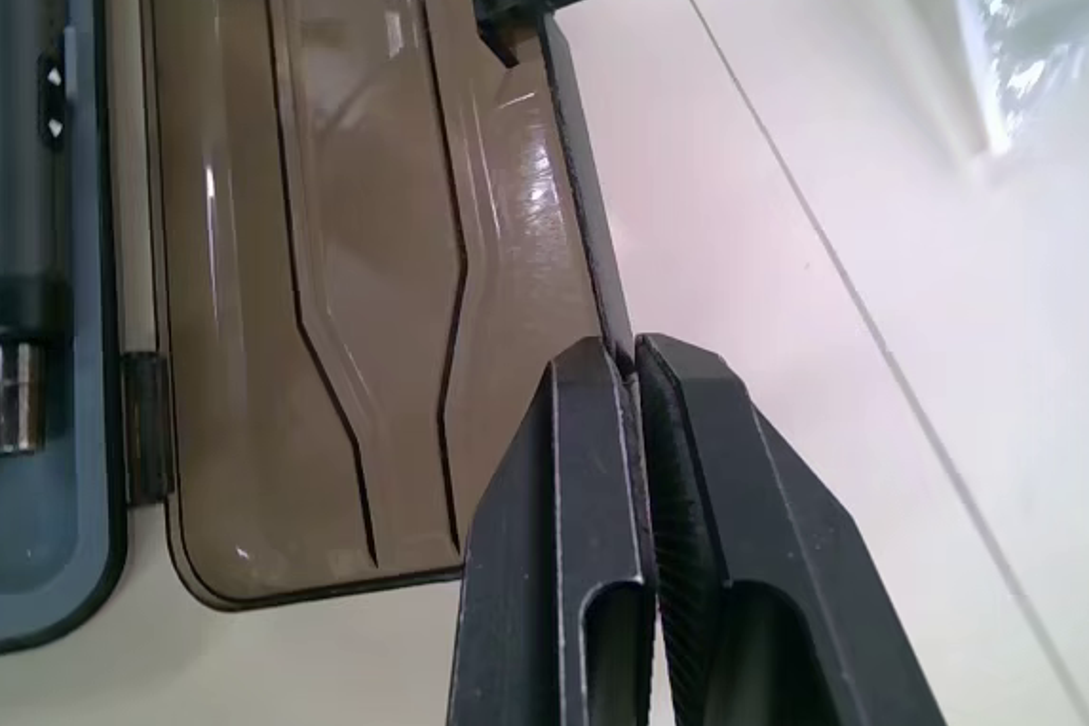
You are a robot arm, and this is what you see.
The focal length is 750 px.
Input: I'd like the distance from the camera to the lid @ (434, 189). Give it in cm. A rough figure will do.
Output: About 13 cm
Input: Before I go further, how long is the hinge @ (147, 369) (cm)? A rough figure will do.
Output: About 3 cm
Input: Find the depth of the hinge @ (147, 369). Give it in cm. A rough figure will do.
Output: About 14 cm
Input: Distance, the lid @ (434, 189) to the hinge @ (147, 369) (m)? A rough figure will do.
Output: About 0.06 m
